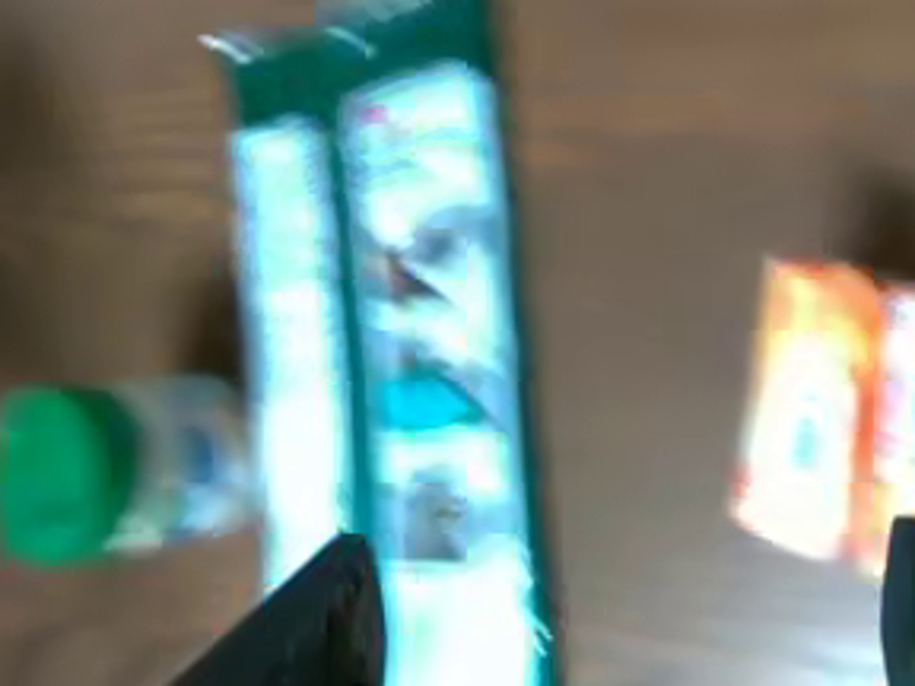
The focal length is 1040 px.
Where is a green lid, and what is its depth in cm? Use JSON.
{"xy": [65, 430], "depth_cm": 38.3}
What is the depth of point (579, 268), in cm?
36.7
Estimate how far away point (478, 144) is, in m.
0.389
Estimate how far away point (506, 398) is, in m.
0.374
